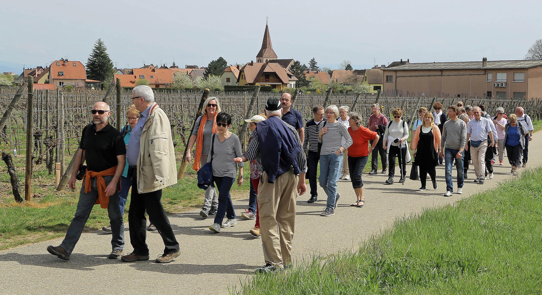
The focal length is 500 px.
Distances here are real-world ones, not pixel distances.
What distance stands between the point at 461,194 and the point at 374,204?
2.24m

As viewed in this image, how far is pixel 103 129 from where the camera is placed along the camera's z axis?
534 cm

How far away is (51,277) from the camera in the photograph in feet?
15.5

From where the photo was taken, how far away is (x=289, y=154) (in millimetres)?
5059

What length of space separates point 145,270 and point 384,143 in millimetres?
7514

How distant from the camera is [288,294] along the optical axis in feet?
13.9

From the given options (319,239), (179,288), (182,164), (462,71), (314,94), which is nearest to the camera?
(179,288)

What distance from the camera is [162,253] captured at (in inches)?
223

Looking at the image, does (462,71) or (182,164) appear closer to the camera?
(182,164)

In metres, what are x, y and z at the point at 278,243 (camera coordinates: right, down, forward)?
(0.07, 0.95, 5.01)

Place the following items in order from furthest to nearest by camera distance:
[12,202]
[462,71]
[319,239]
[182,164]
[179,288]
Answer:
[462,71], [182,164], [12,202], [319,239], [179,288]

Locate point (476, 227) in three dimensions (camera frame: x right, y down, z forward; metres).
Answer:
(2.66, 1.04, 6.50)

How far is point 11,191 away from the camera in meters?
9.59

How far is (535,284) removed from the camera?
4652 mm

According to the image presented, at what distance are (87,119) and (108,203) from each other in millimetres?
17090

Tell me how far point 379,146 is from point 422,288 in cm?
874

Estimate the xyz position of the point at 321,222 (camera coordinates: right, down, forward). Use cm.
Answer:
(75, 110, 742)

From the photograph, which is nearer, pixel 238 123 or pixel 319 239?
pixel 319 239

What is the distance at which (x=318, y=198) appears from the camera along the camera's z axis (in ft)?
31.1

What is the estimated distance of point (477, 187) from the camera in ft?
35.7

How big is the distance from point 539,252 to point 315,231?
2687mm

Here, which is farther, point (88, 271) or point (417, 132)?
point (417, 132)

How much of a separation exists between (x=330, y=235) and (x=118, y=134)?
3020 mm
